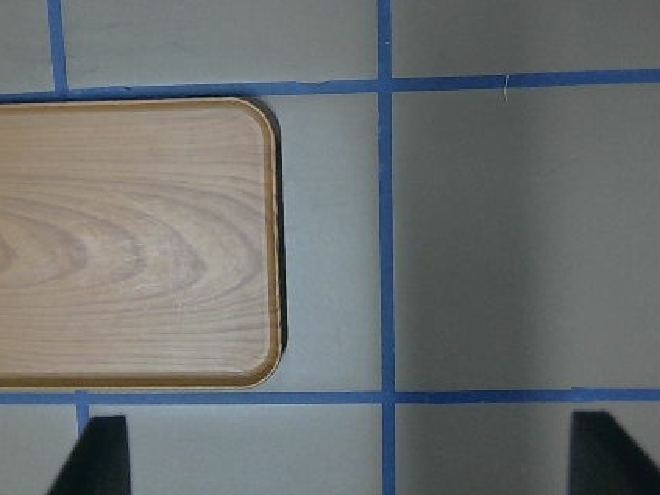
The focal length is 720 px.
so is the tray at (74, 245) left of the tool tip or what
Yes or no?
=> Yes.
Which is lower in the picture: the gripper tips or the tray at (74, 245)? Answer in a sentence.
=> The gripper tips are lower in the picture.
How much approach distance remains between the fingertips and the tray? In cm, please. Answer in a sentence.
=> Along where the gripper points, the separation between its tips and the tray is 39.3 centimeters.
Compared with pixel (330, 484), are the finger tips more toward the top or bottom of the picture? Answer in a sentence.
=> The finger tips are nearer the top of the picture than pixel (330, 484).
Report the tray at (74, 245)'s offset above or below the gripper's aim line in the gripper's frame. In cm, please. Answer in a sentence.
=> The up/down offset of the tray at (74, 245) from the tool axis, in the tool frame, is 4.2 centimeters down.
